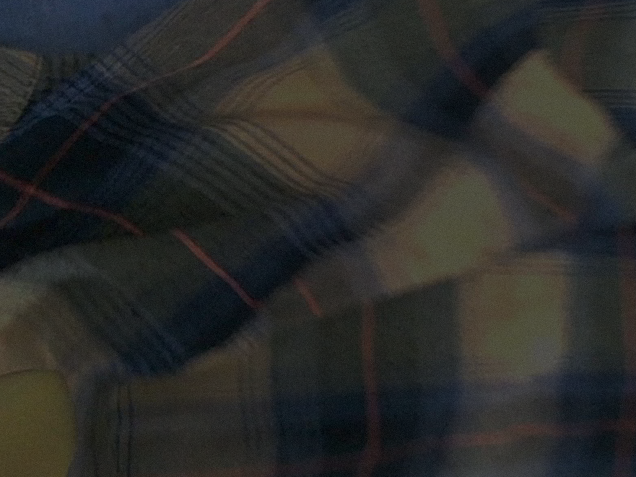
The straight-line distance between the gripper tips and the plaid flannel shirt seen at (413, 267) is 12.5cm.
